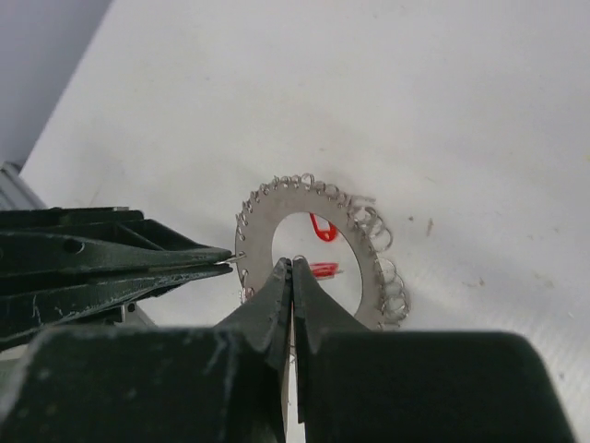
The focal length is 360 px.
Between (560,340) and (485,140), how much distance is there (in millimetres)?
154

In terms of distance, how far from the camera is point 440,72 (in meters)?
0.314

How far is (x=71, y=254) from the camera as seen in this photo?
18.3cm

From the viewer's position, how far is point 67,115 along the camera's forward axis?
57.2 cm

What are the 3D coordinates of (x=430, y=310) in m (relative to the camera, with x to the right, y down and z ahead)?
(0.104, 0.067, 0.277)

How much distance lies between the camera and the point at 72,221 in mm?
211

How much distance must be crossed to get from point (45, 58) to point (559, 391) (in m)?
0.798

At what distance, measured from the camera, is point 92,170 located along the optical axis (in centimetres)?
51.0

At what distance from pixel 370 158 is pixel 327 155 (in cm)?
4.2

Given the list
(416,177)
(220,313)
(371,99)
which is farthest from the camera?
(220,313)

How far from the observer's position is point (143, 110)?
1.601 feet

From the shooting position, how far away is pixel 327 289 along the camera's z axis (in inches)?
12.49

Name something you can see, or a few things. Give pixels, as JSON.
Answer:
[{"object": "keyring", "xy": [355, 242]}]

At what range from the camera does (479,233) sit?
273mm

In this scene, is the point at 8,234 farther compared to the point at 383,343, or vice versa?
the point at 8,234

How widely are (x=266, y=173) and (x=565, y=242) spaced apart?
260 millimetres

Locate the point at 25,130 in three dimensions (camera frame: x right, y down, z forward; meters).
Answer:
(-0.477, -0.164, 0.625)

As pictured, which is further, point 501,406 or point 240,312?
point 240,312
